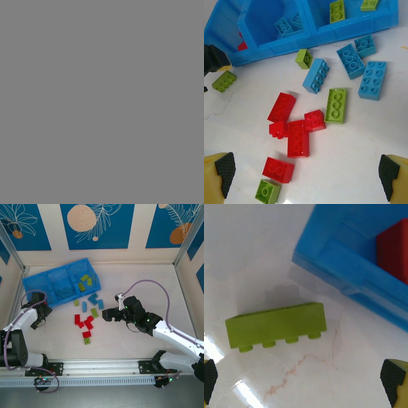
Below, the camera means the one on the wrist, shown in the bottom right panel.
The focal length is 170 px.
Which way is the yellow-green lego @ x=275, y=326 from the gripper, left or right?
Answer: left
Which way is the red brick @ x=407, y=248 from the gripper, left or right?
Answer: right
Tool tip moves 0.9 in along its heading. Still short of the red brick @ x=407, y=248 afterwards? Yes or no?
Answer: yes
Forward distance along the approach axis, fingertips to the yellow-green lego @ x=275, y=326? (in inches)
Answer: 0.8 in
